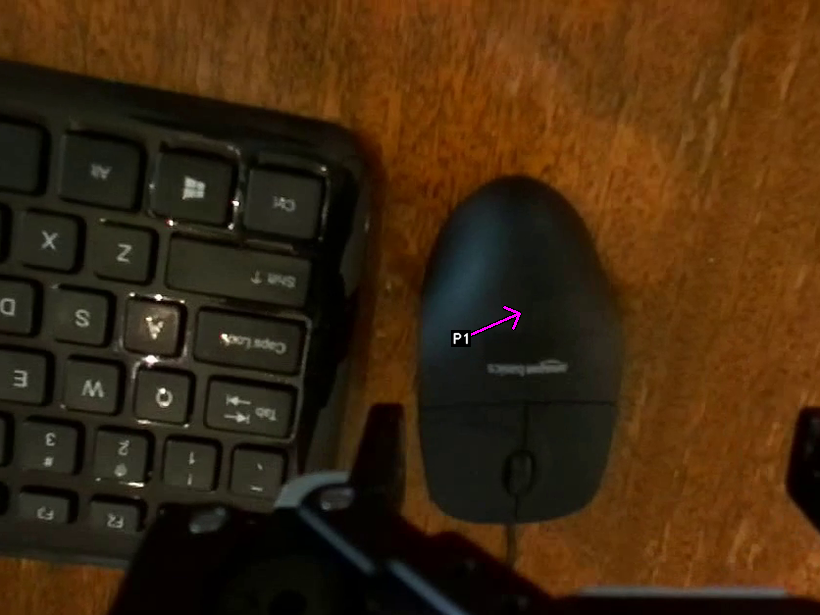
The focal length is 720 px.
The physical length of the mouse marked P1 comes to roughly 4.1 inches.
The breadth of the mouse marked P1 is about 2.3 inches.
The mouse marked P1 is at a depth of 7.7 inches.
